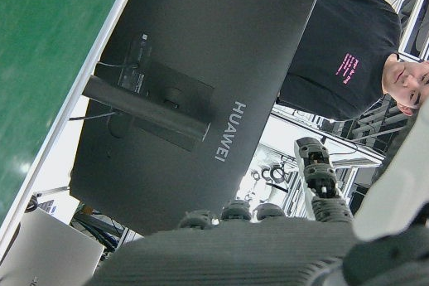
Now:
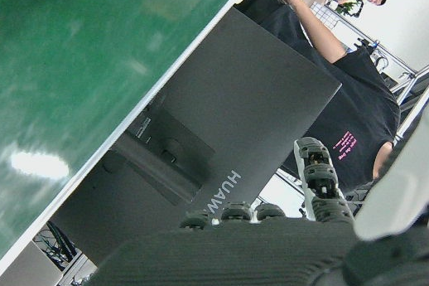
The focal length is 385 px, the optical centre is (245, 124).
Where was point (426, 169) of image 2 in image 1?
on the gripper
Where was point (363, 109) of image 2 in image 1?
[357, 27]
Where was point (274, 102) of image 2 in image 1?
[260, 21]
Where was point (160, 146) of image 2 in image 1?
[160, 97]
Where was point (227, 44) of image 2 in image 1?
out of view
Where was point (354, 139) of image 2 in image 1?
[356, 60]
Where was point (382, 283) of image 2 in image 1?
on the gripper
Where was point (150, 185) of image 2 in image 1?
[161, 138]
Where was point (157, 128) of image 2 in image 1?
[152, 80]
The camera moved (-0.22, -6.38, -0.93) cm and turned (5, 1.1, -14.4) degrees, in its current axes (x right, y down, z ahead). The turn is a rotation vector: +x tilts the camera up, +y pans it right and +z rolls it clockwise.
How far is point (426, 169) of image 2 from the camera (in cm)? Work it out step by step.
Match in image 1: it moves with the camera, so can't triangulate
Estimated depth ~ 7.5 cm
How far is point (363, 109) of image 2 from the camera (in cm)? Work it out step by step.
Match in image 1: (357, 27)
Lens distortion: small
With the camera's turn undone = (357, 27) rotated by (-5, -1.1, 14.4) degrees = (364, 91)
Disparity in y = 91 - 109 = -18 px
Pixels from centre = 91 - 124 = -33 px
Depth = (focal length * move down - pixels from centre * move ahead) / disparity = (385 * (-6.38) - (-33) * (-0.93)) / (-18) = (-2456.3 - 30.69) / (-18) = -2486.99 / (-18) = 138.2 cm
